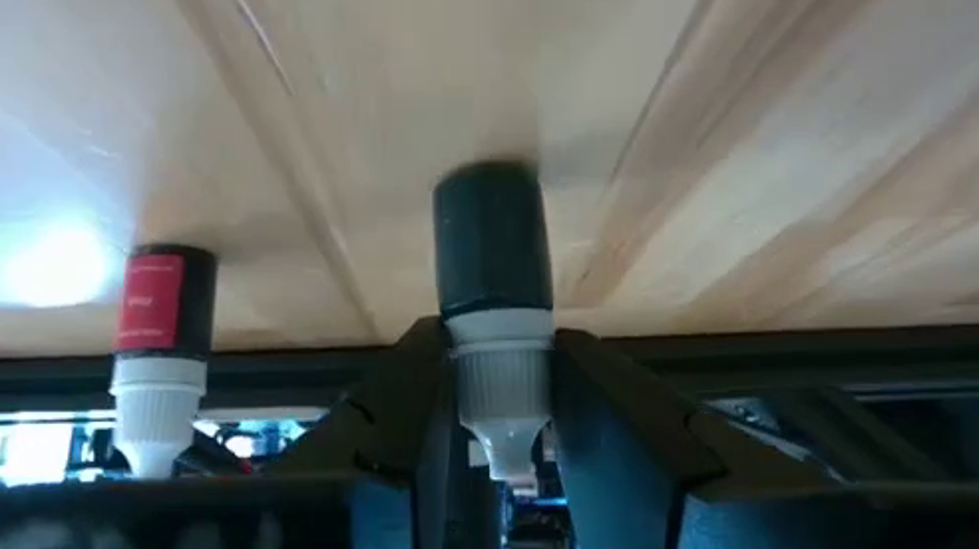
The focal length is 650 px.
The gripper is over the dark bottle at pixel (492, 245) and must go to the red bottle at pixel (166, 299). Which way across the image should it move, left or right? left
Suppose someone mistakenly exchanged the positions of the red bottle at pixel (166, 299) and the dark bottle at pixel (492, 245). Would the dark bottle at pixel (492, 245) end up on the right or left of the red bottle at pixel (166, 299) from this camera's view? left
